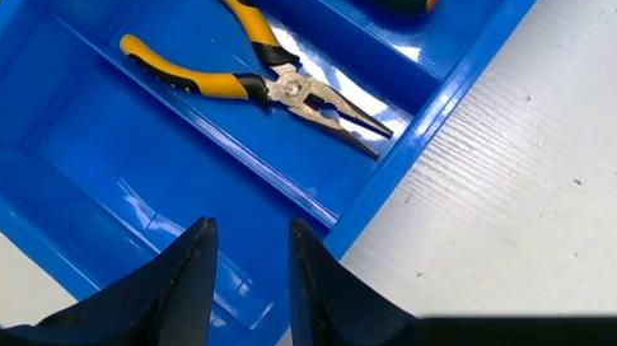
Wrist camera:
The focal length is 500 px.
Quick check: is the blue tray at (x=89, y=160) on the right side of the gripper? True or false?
False
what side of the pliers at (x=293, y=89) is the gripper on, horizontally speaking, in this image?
Left
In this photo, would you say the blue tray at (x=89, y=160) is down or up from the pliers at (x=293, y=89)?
Down
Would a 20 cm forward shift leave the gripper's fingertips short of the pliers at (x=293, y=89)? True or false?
False
